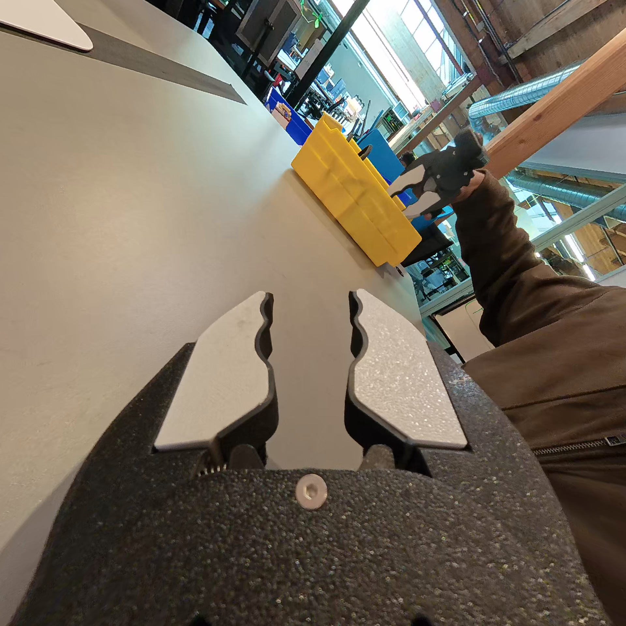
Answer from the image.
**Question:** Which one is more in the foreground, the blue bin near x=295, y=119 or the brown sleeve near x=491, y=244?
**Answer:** the brown sleeve

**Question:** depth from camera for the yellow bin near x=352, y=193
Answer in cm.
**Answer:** about 48.9 cm

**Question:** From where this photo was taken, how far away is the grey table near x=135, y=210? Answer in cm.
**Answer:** about 18.2 cm

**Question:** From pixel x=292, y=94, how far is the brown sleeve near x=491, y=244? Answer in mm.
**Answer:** about 1383 mm

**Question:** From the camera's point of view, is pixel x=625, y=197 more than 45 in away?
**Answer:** yes

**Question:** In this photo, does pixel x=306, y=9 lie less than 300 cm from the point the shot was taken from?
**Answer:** no

